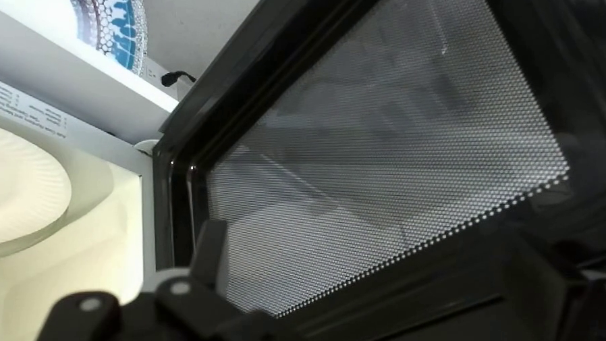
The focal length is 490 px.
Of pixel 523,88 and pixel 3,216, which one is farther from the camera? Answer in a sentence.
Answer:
Checking pixel 3,216 against pixel 523,88, the farther from the camera turns out to be pixel 3,216.
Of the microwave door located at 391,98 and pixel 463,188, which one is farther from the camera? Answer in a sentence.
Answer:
Checking pixel 463,188 against the microwave door located at 391,98, the farther from the camera turns out to be the microwave door located at 391,98.
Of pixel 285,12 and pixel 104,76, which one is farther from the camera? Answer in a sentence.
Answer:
Checking pixel 104,76 against pixel 285,12, the farther from the camera turns out to be pixel 104,76.
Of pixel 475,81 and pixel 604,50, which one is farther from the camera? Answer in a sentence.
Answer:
Checking pixel 604,50 against pixel 475,81, the farther from the camera turns out to be pixel 475,81.
